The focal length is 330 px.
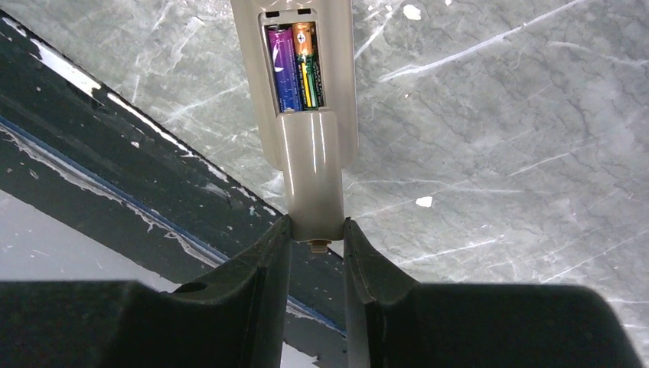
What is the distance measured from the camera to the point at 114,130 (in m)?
0.191

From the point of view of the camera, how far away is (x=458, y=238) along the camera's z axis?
8.61 inches

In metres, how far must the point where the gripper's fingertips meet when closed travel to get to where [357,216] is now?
0.069

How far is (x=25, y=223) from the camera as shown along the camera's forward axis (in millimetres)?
236

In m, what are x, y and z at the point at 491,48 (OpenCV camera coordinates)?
(0.074, -0.061, 0.152)

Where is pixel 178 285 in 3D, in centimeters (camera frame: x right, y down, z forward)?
(-12.1, 8.2, 26.3)

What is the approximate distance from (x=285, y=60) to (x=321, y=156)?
38 mm

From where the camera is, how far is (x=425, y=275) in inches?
9.53

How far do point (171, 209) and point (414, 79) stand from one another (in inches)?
6.85

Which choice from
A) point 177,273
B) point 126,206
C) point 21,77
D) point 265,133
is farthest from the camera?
point 177,273

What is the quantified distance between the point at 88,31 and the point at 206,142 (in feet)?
0.249

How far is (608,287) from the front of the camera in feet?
0.770

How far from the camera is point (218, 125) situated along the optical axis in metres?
0.185

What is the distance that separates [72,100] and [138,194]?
0.066 m

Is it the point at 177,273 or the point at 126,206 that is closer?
the point at 126,206

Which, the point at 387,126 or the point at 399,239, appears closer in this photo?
the point at 387,126

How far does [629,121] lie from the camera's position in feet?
0.544

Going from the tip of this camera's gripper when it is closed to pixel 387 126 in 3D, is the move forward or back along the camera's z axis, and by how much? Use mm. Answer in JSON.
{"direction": "forward", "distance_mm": 28}

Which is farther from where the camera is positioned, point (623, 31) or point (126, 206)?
point (126, 206)

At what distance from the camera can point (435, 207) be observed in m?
0.206

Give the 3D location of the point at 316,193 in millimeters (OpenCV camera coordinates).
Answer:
(-6, 5, 136)

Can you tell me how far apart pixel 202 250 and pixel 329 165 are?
15.0 centimetres

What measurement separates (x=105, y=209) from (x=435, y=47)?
22.6 centimetres

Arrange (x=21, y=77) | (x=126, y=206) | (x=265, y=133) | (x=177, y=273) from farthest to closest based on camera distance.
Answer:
(x=177, y=273), (x=126, y=206), (x=21, y=77), (x=265, y=133)

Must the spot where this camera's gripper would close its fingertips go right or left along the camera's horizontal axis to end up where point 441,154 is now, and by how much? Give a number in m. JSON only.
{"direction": "right", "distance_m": 0.068}

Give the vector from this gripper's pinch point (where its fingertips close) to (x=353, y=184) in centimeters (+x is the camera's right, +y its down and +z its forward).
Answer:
(2.0, -1.7, 5.1)

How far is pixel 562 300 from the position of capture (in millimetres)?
32
